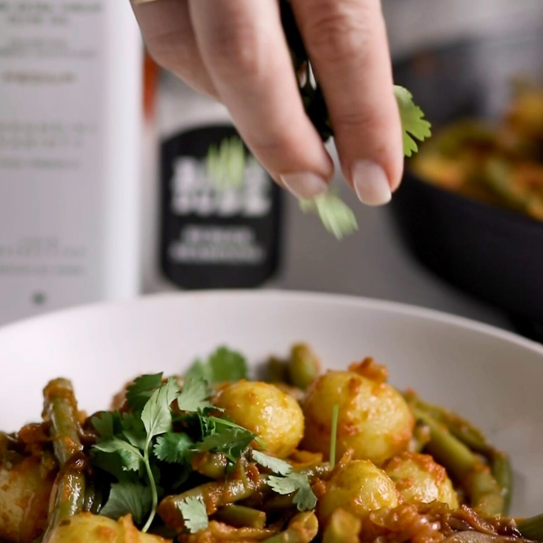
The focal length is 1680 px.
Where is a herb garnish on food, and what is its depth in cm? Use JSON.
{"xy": [178, 441], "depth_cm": 46.6}
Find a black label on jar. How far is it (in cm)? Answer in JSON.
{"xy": [216, 217], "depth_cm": 75.3}
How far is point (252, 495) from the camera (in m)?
0.468
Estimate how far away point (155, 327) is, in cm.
58.3
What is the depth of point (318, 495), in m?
0.458
